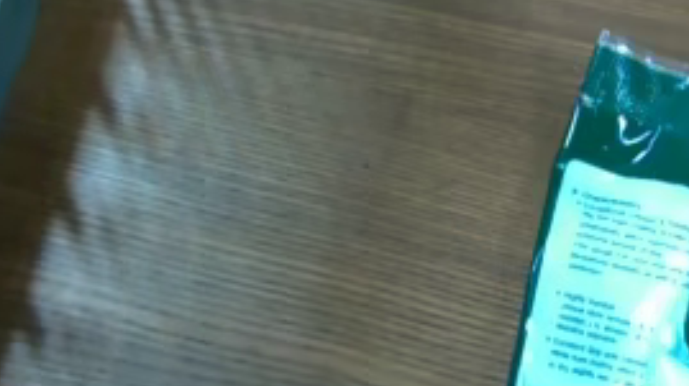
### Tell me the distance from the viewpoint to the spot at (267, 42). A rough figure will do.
Approx. 297 millimetres

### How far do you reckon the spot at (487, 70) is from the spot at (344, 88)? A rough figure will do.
Approx. 50 millimetres

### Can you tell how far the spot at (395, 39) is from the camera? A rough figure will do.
Approx. 294 millimetres

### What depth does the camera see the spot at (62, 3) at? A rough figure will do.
Approx. 305 millimetres

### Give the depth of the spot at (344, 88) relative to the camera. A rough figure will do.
Approx. 292 millimetres

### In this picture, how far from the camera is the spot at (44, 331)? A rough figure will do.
Approx. 287 millimetres

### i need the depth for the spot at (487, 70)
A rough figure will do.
Approx. 289 millimetres

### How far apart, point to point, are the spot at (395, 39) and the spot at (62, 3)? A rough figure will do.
Approx. 112 millimetres

